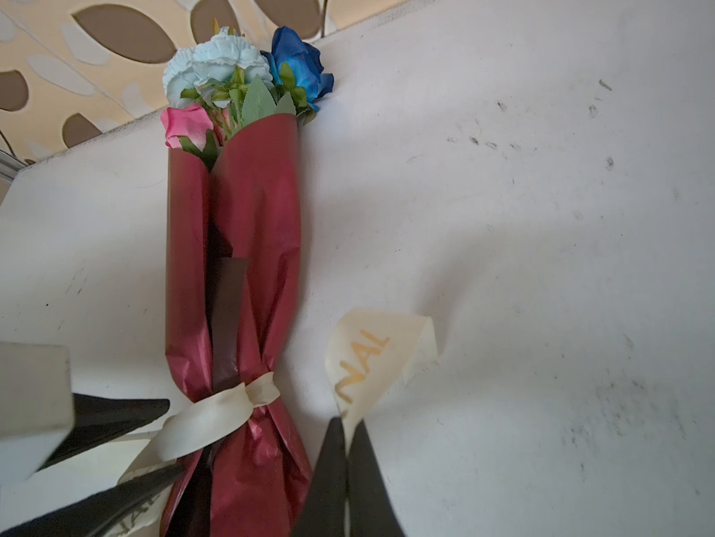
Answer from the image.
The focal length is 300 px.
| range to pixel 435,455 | 0.182 meters. |
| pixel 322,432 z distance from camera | 0.206 meters. |
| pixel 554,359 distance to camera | 0.181 meters. |
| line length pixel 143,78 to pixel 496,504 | 0.626 meters. |
